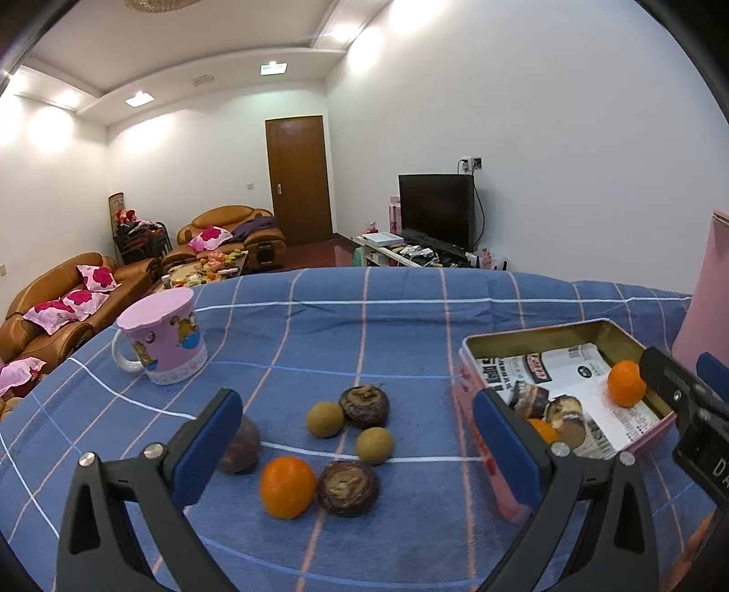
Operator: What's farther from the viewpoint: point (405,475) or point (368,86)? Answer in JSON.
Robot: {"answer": "point (368,86)"}
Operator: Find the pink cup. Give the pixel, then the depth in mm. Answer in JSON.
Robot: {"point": [160, 342], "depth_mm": 234}
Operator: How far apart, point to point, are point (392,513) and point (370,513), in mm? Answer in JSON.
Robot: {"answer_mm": 13}
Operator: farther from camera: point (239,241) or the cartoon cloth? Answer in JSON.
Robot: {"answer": null}
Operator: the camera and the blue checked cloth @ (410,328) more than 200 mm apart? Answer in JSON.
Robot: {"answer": true}
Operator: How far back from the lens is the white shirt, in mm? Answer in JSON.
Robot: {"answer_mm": null}
